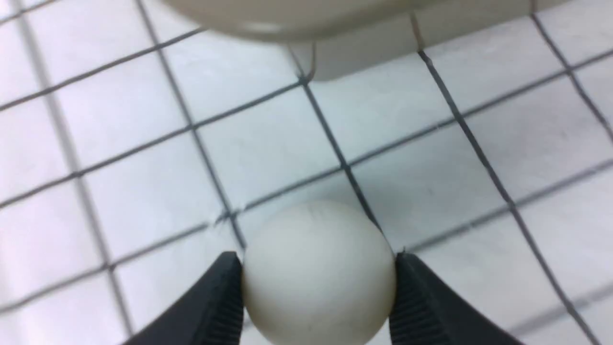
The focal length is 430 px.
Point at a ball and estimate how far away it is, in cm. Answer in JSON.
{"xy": [320, 269], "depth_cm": 8.4}
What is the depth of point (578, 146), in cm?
15.2
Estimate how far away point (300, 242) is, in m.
0.087
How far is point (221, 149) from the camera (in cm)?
14.9
